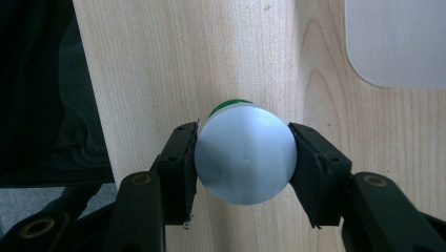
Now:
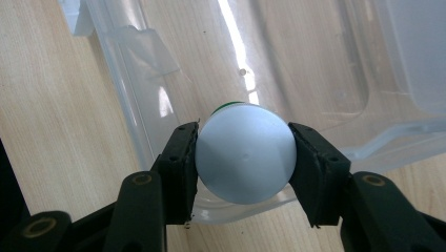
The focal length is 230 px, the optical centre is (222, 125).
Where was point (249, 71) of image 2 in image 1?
out of view
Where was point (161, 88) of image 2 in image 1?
out of view
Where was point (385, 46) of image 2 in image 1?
out of view
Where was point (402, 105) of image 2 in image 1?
out of view
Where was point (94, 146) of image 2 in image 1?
[208, 23]
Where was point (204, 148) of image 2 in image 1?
moved
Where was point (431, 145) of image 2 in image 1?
out of view
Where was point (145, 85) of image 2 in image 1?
out of view
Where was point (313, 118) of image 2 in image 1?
out of view
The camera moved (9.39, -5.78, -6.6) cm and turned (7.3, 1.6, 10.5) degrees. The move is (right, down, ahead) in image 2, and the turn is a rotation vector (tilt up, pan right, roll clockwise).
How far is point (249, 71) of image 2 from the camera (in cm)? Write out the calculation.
In image 1: out of view, so can't triangulate
Depth by eye ~ 20.5 cm
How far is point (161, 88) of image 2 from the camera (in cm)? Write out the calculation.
In image 1: out of view, so can't triangulate
Depth by eye ~ 20.3 cm
